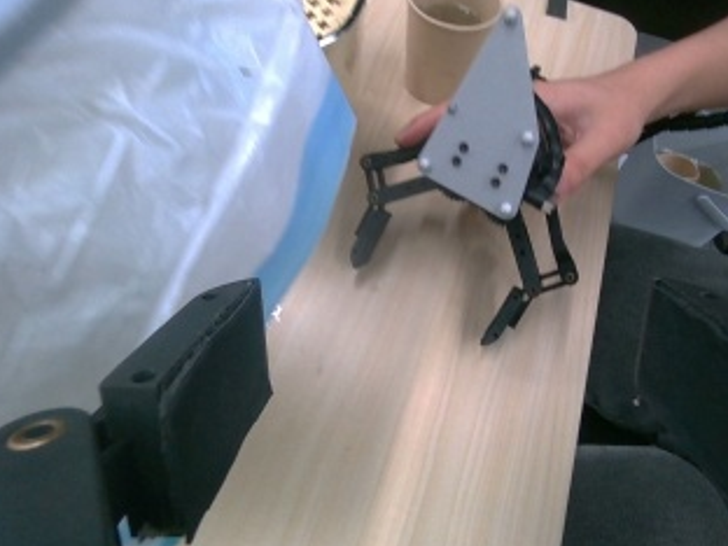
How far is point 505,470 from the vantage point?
290 mm

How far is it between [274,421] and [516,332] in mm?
164

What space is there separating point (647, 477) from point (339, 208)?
31.1 cm

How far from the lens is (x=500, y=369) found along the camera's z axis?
1.045 feet

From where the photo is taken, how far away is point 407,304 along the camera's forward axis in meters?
0.336

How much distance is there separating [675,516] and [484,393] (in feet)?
0.597

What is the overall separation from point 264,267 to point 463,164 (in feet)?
0.440

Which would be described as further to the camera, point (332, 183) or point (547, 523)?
point (547, 523)

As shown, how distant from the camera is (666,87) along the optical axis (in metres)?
0.301

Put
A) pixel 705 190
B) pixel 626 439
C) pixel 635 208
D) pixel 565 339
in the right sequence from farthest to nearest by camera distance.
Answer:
pixel 635 208 → pixel 705 190 → pixel 626 439 → pixel 565 339

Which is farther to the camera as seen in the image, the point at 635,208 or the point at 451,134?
the point at 635,208

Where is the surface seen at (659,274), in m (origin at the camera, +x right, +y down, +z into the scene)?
(0.259, 0.001, 0.423)

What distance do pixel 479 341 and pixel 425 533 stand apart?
11.8cm

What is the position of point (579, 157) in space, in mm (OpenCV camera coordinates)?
(120, -64, 273)

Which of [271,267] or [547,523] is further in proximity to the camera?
[547,523]

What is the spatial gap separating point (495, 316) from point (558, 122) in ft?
0.401

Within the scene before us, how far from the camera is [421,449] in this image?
0.293 metres

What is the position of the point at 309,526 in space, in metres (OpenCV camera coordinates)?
(-0.029, 0.135, 0.272)

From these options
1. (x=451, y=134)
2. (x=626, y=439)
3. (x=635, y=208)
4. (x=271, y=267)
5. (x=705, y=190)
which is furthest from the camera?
(x=635, y=208)

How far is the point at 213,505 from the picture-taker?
27.4 cm

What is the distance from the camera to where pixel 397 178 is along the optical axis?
0.379 meters

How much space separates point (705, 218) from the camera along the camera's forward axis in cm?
85.0

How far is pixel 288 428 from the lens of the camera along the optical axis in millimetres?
295
